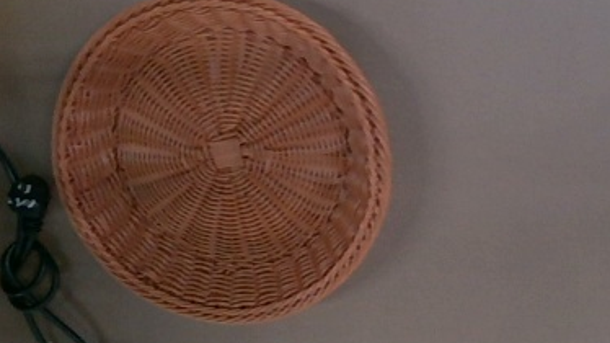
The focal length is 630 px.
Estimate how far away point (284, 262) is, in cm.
57.2
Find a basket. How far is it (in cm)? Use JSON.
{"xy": [222, 151], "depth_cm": 57.3}
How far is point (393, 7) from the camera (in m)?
0.532
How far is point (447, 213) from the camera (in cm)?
56.5
